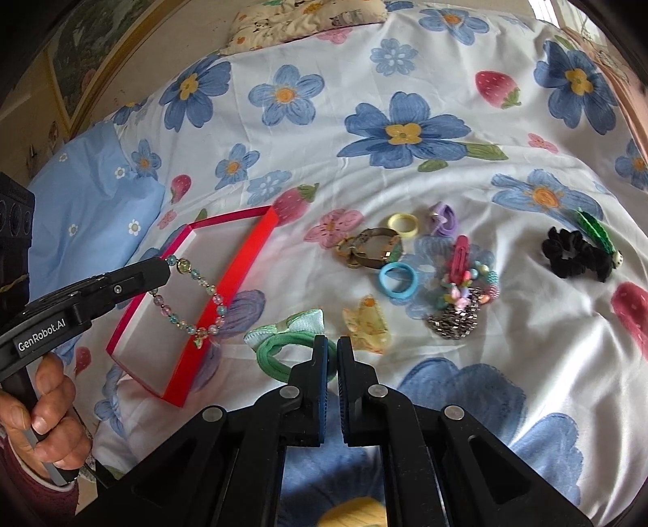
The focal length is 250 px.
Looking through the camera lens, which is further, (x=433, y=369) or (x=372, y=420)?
(x=433, y=369)

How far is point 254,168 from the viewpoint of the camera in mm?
559

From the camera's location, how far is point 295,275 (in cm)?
28.4

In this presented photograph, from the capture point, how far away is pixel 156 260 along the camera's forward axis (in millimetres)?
136

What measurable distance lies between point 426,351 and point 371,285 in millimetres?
88

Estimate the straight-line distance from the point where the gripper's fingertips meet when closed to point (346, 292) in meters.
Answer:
0.114

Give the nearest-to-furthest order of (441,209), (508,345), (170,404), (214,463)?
(214,463) < (508,345) < (170,404) < (441,209)

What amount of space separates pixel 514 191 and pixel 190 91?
77.7cm

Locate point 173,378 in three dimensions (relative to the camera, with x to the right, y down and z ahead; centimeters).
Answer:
(-14.8, 9.5, 19.1)

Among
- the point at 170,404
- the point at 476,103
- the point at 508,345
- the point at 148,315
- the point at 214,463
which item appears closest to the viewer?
the point at 214,463

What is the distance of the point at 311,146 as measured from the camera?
53.1 centimetres

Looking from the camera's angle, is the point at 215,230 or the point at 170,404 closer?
the point at 170,404

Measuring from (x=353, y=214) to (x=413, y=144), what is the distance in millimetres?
245

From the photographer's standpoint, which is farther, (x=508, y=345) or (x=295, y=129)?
(x=295, y=129)

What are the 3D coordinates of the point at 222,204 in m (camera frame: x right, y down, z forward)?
(-0.251, -0.175, 0.538)

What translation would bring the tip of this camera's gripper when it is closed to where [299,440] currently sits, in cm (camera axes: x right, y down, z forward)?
(-1.0, 1.5, -6.3)

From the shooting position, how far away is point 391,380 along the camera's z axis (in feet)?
0.514

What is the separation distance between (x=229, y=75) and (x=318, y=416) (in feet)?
2.336

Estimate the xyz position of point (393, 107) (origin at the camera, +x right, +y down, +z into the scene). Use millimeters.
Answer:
(147, -388, 457)

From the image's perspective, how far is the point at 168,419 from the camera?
7.29 inches

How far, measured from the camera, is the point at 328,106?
0.482m

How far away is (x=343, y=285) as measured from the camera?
248mm

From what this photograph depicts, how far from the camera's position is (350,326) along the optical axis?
186 millimetres

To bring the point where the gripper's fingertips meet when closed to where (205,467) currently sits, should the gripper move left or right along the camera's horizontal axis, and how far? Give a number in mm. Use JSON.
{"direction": "left", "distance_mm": 33}

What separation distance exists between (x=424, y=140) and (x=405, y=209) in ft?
0.823

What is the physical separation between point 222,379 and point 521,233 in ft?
1.106

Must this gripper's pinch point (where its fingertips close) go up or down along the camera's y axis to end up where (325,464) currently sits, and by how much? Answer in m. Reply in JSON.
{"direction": "down", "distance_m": 0.079}
